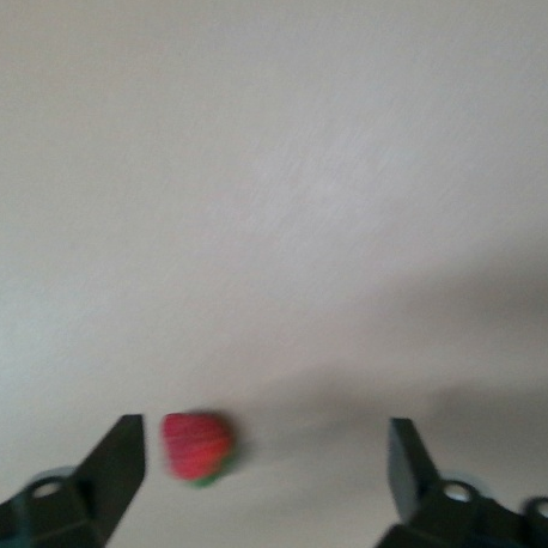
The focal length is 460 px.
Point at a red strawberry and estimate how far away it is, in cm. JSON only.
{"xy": [198, 439], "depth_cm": 22.5}
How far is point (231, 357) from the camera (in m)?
0.233
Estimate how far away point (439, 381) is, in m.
0.200
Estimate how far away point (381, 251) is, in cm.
20.4
